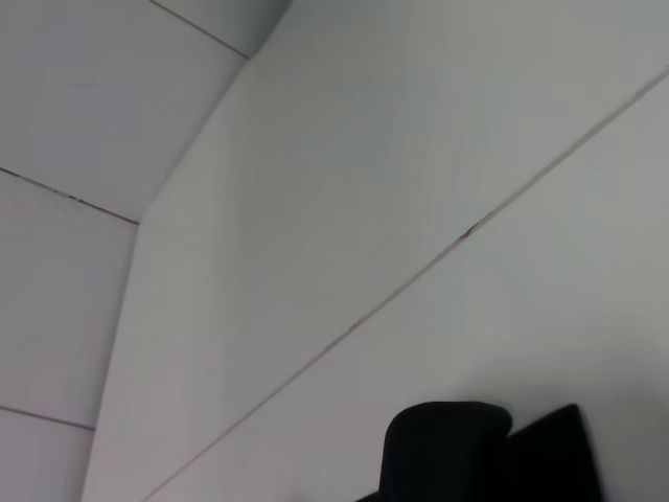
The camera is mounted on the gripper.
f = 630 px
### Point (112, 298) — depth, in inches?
41.8in

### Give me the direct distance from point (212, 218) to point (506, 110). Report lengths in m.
0.513m

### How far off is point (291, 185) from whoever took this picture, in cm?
63.2cm

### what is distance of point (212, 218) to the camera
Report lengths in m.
0.819m

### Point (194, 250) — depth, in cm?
83.0cm

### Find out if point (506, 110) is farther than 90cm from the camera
No

